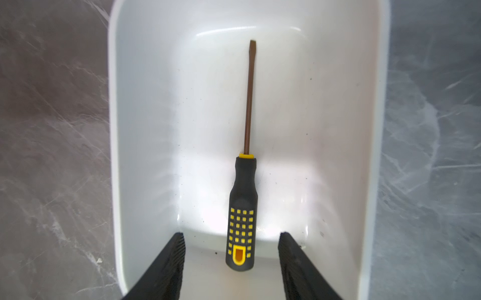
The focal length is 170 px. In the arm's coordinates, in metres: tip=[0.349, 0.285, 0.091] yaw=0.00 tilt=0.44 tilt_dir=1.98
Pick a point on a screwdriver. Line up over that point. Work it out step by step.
Screwdriver: pixel (243, 199)
Going straight down, the gripper lands at: (244, 205)
Gap right in the picture ≈ -0.001 m
Gap up in the picture ≈ 0.004 m
Picture right, in the arm's axes = (cos(yaw), sin(yaw)) = (cos(0.00), sin(0.00)) = (1.000, 0.000)
Picture up, in the arm's axes = (-sin(yaw), cos(yaw)) = (0.000, 1.000)
Move = gap right · picture right + gap up · picture up = -0.001 · (1.000, 0.000) + 0.004 · (0.000, 1.000) = (-0.001, 0.004) m
New position = tip + move = (0.349, 0.285) + (-0.001, 0.004) = (0.348, 0.289) m
Distance to move = √((-0.001)² + 0.004²) = 0.004 m
Lined up before the move (within 0.02 m)? 0.004 < 0.02, so yes
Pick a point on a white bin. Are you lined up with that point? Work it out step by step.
White bin: pixel (179, 44)
Going straight down, the gripper lands at: (244, 205)
Gap right in the picture ≈ -0.064 m
Gap up in the picture ≈ 0.136 m
Picture right, in the arm's axes = (cos(yaw), sin(yaw)) = (cos(0.00), sin(0.00)) = (1.000, 0.000)
Picture up, in the arm's axes = (-sin(yaw), cos(yaw)) = (0.000, 1.000)
Move = gap right · picture right + gap up · picture up = -0.064 · (1.000, 0.000) + 0.136 · (0.000, 1.000) = (-0.064, 0.136) m
New position = tip + move = (0.349, 0.285) + (-0.064, 0.136) = (0.285, 0.421) m
Distance to move = √((-0.064)² + 0.136²) = 0.150 m
Lined up (within 0.02 m)? 0.150 ≥ 0.02, so no
